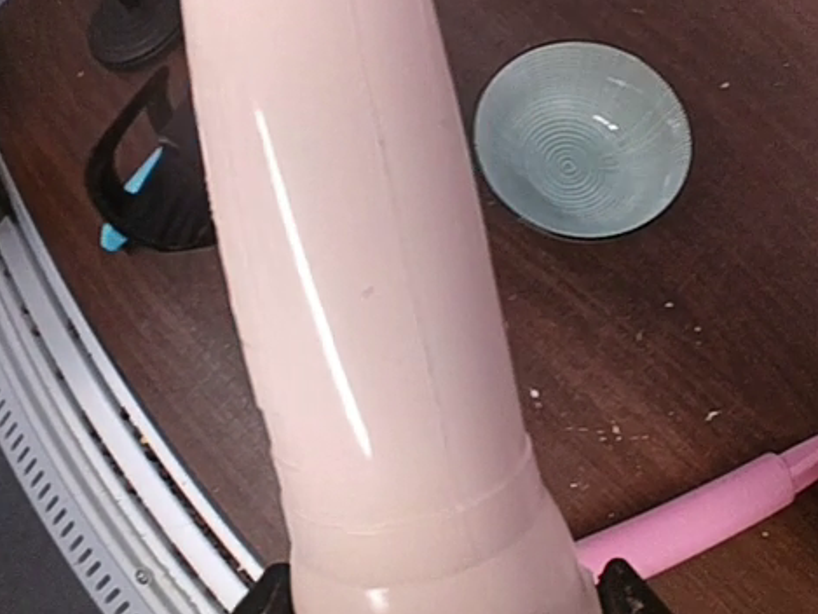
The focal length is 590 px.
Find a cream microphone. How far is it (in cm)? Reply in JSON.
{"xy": [440, 583], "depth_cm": 6.3}
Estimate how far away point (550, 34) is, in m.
0.361
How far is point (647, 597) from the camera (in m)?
0.078
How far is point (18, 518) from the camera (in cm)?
33.3
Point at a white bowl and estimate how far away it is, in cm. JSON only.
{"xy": [579, 129], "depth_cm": 32.0}
